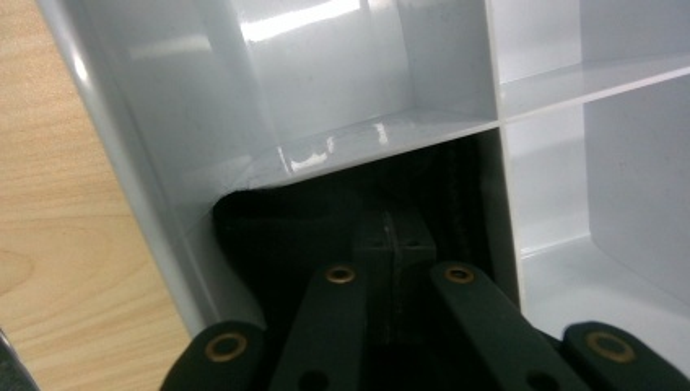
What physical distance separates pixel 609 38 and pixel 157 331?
0.189 metres

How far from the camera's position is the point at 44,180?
116 millimetres

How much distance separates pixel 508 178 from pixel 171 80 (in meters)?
0.068

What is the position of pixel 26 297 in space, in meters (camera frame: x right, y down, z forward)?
(-0.116, 0.037, 0.127)

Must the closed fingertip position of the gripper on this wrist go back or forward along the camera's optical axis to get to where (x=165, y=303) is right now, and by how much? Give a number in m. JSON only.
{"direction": "forward", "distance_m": 0.021}

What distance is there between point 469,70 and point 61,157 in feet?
0.417

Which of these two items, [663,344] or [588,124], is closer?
[663,344]

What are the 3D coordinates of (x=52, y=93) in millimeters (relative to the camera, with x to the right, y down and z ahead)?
(-91, -32, 109)

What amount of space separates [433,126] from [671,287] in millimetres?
100

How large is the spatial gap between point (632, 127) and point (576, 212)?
41mm

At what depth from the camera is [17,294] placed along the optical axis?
12.7cm

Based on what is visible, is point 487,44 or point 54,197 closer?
point 487,44

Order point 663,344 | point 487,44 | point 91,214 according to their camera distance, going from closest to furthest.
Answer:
point 487,44 < point 663,344 < point 91,214

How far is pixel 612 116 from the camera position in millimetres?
117

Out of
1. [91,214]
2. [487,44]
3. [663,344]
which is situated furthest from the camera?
[91,214]

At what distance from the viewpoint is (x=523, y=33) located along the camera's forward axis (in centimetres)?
11.8

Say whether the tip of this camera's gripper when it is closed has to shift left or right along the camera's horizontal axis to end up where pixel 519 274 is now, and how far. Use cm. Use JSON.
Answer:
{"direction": "right", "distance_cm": 2.6}

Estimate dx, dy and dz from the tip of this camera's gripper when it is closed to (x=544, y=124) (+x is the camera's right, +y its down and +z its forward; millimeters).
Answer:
(63, -34, 15)

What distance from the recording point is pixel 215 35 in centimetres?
9.9

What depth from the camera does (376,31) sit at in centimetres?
11.3

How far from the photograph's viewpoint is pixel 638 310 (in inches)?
4.40

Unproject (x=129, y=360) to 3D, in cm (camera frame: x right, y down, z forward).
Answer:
(-8.6, 6.6, 14.0)

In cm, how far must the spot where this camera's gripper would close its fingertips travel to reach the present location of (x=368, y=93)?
4.2

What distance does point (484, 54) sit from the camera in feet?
0.225

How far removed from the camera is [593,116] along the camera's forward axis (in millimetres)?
125

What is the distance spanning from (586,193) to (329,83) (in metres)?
0.109
